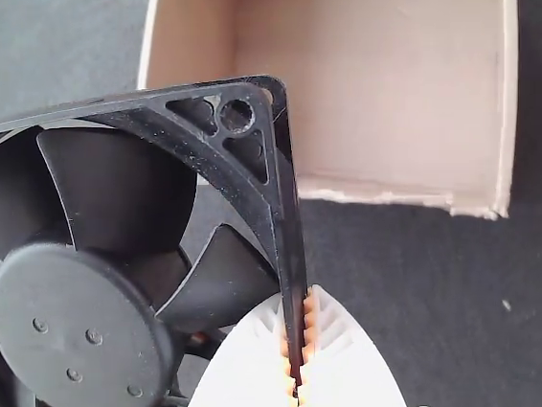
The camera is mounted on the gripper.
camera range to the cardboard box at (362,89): 29.3 centimetres
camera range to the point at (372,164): 29.3 centimetres
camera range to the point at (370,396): 11.2 centimetres
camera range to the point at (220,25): 30.1 centimetres
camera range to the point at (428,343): 28.7 centimetres
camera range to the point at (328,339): 13.2 centimetres
